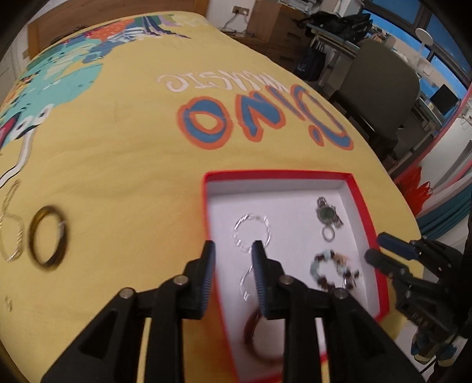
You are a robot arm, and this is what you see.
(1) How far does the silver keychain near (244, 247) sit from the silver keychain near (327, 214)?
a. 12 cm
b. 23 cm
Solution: a
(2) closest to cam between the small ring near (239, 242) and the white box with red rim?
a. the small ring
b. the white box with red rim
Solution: a
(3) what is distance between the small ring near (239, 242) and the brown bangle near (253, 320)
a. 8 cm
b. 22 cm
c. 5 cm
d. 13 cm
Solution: a
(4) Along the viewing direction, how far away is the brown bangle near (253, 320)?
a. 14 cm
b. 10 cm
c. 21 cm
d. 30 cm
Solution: a
